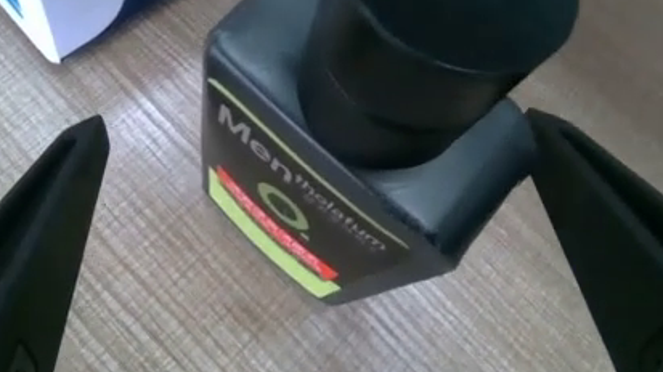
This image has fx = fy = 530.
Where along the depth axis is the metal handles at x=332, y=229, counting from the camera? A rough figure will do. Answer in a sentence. I can't find the metal handles in this picture.
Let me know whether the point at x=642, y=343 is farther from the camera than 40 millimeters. yes
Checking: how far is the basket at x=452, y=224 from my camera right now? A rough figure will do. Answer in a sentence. I can't see the basket here.
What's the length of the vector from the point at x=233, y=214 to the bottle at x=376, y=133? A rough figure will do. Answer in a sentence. The point at x=233, y=214 and the bottle at x=376, y=133 are 95 millimeters apart.
